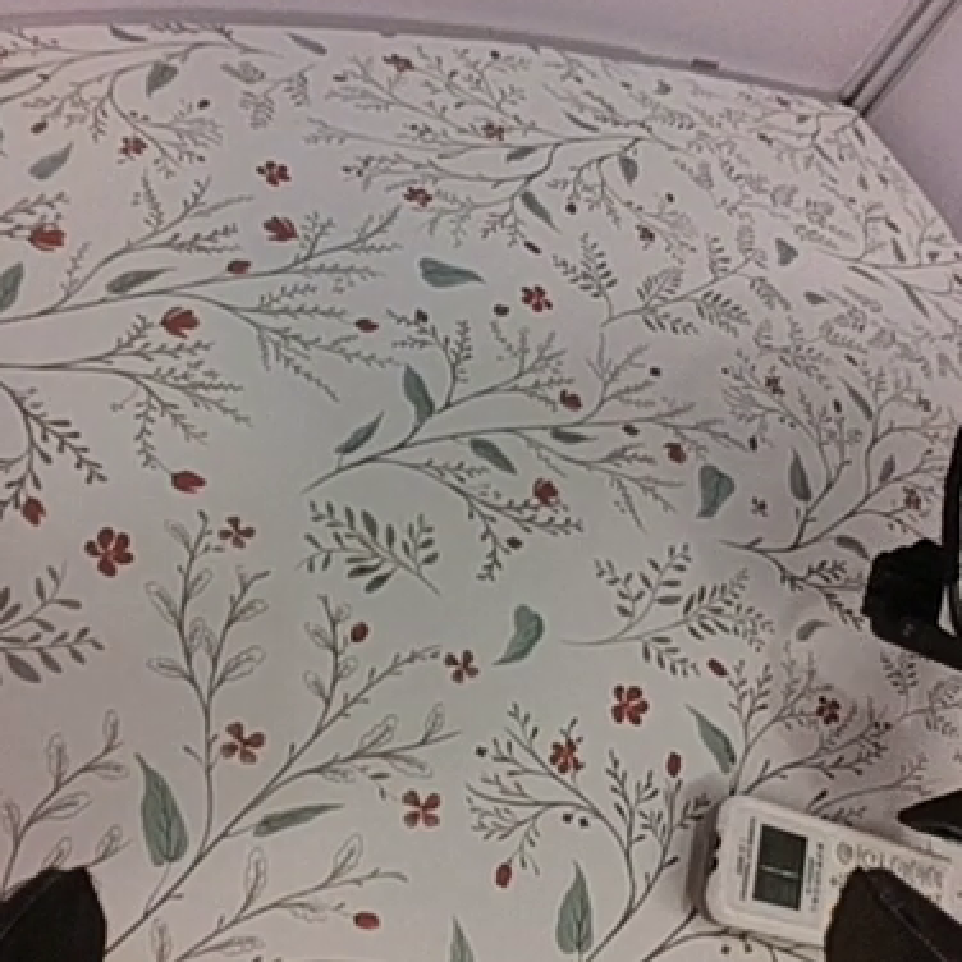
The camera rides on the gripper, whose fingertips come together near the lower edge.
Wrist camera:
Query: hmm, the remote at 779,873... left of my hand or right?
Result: Right.
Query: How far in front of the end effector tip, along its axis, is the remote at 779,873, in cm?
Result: 13.5 centimeters.
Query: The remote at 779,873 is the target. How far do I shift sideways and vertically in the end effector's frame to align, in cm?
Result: Right 11.3 centimeters and down 15.8 centimeters.
